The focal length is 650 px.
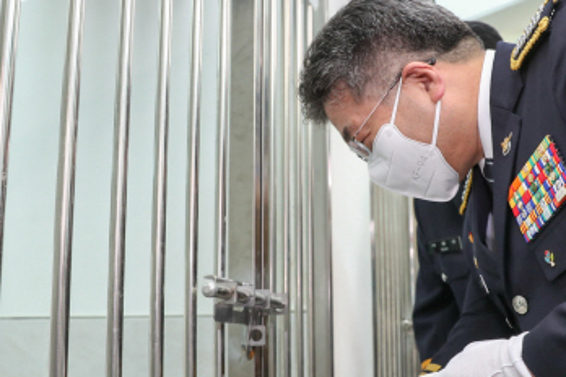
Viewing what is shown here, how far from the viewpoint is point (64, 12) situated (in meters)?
2.18

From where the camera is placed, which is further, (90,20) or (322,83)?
(90,20)

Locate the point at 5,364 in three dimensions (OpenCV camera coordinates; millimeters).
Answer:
(-862, 553, 2056)

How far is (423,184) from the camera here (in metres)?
1.18

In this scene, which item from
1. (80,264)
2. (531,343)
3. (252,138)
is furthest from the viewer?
(80,264)

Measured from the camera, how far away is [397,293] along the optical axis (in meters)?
2.57

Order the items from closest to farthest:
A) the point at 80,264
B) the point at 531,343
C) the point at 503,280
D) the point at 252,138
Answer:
the point at 531,343, the point at 503,280, the point at 252,138, the point at 80,264

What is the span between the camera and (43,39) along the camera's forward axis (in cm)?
218

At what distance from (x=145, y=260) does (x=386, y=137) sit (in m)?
1.09

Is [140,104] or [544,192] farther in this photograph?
[140,104]

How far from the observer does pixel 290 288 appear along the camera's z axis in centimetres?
142

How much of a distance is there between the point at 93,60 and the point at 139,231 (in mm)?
596

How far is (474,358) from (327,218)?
2.69 feet

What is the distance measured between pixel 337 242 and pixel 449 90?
71cm

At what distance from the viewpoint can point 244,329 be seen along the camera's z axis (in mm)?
1203

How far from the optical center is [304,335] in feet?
5.02

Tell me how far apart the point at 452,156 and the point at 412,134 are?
0.08 m

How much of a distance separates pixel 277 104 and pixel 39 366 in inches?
45.1

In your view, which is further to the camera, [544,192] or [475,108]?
[475,108]

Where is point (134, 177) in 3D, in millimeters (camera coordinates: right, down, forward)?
(-459, -30, 2055)

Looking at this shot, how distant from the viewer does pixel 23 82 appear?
2.18 m

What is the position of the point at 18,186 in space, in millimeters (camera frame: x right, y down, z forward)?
(-832, -4, 2116)

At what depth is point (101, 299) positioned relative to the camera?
201 centimetres
